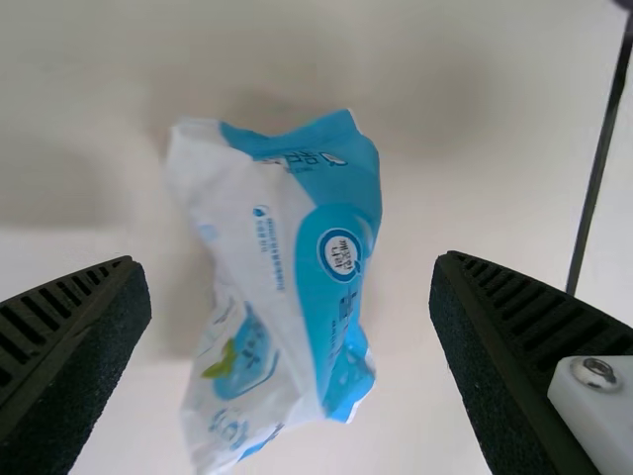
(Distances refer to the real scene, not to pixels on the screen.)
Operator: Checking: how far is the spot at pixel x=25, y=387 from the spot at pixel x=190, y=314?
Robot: Straight line: 0.10 metres.
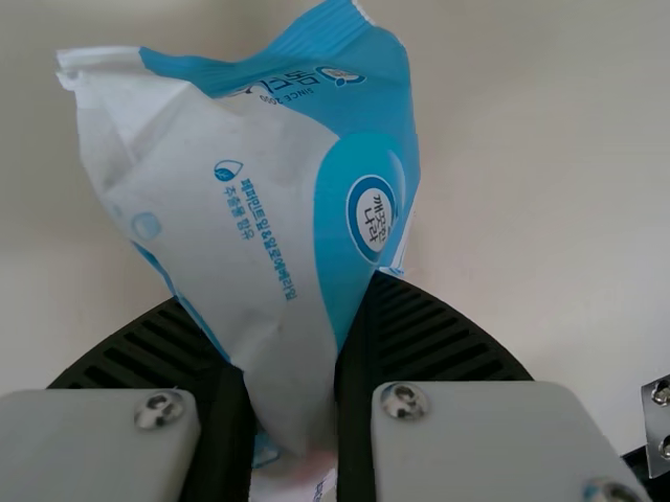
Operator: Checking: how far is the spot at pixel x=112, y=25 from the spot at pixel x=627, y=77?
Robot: Straight line: 0.23 metres.
